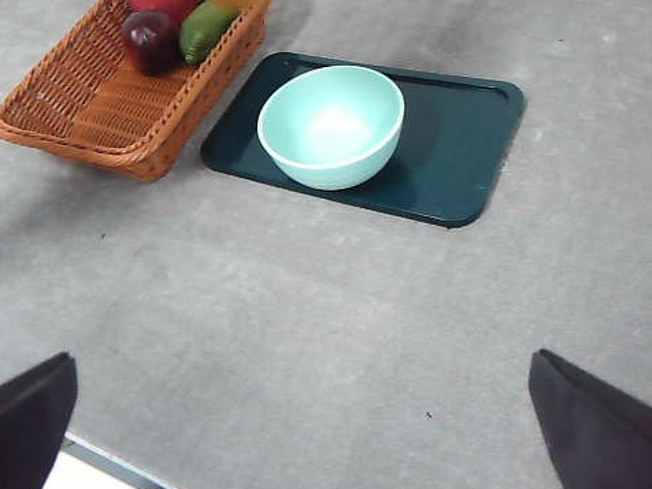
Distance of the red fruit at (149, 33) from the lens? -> Close to 24.5 in.
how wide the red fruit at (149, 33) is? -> Approximately 2.1 in.
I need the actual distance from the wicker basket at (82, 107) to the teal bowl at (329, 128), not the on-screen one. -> I get 11.0 in.
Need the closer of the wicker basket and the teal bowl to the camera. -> That would be the teal bowl.
